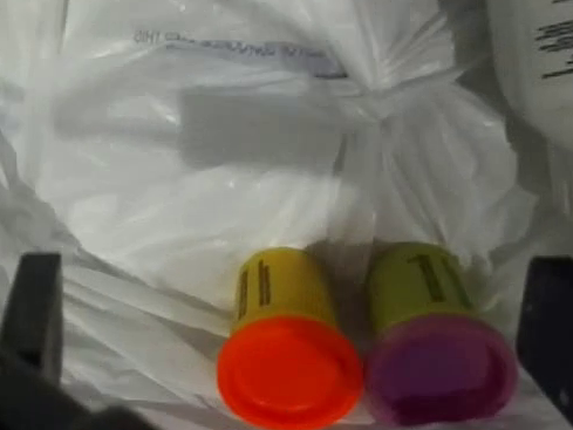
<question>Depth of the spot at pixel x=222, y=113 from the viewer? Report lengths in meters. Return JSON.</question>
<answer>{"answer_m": 0.304}</answer>
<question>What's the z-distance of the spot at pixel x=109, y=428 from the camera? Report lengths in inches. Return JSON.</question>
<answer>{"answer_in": 3.7}</answer>
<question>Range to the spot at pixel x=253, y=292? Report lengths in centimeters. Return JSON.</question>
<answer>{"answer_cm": 32.6}</answer>
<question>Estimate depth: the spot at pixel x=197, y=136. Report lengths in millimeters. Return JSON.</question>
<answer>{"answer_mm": 310}</answer>
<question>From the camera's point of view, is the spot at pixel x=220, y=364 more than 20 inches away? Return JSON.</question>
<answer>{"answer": false}</answer>
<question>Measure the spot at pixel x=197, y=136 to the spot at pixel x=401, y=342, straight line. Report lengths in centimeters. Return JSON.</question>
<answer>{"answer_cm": 10.0}</answer>
